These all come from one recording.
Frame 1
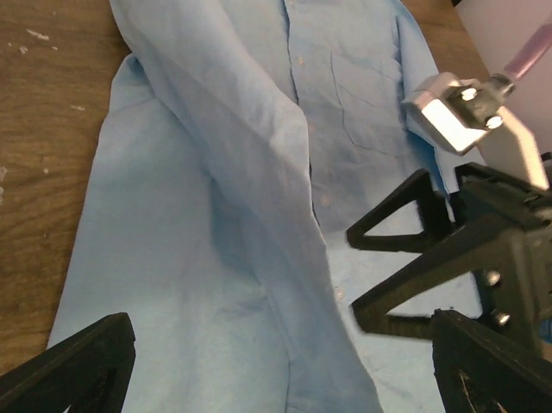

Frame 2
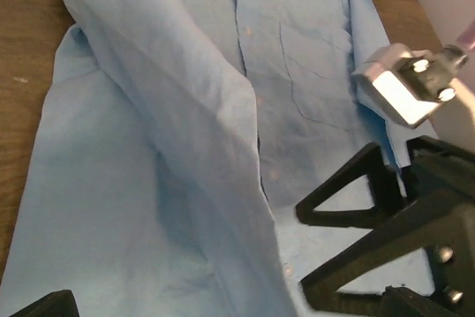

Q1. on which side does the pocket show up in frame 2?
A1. right

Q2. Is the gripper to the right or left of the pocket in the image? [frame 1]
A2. left

